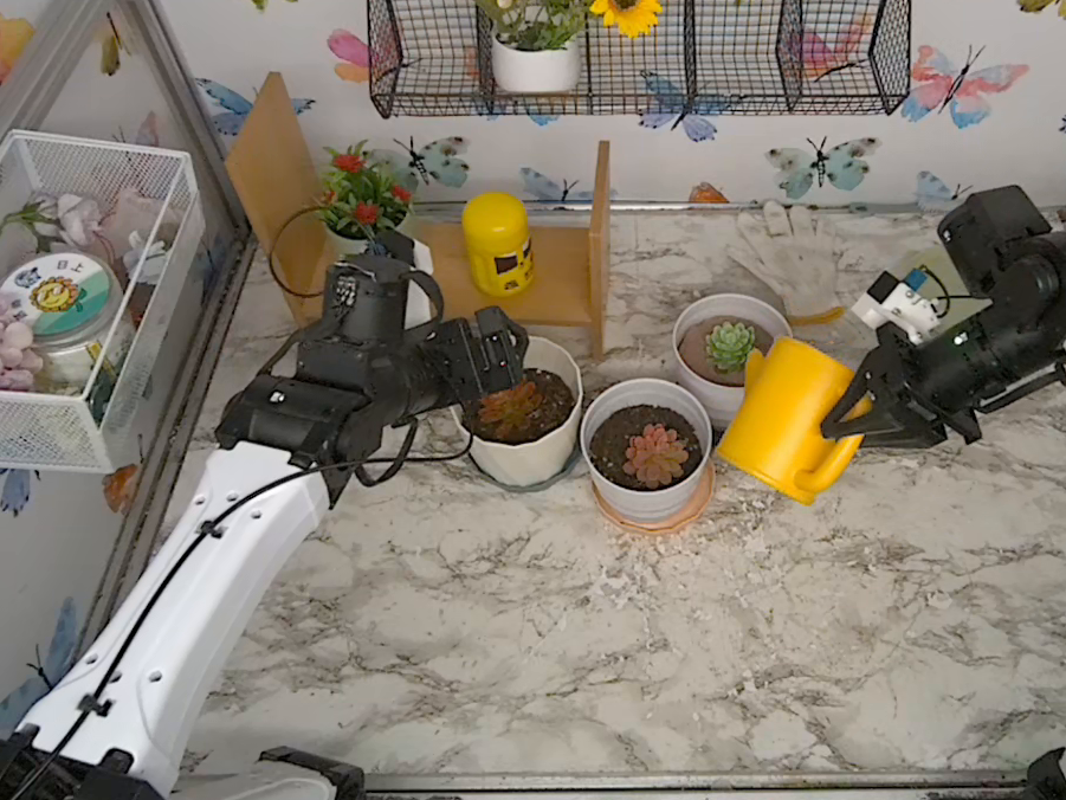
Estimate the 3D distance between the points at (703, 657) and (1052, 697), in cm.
32.8
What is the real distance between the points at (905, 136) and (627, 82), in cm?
37.4
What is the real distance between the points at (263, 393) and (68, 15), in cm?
55.7
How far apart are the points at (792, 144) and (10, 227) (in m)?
0.891
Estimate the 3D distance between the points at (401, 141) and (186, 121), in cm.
26.0
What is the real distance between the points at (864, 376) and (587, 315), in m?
0.398
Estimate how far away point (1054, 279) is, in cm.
54.8
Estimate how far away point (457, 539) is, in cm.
93.7
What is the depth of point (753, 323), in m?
0.984
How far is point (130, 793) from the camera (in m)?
0.386
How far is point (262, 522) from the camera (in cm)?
49.0
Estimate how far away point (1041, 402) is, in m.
1.047
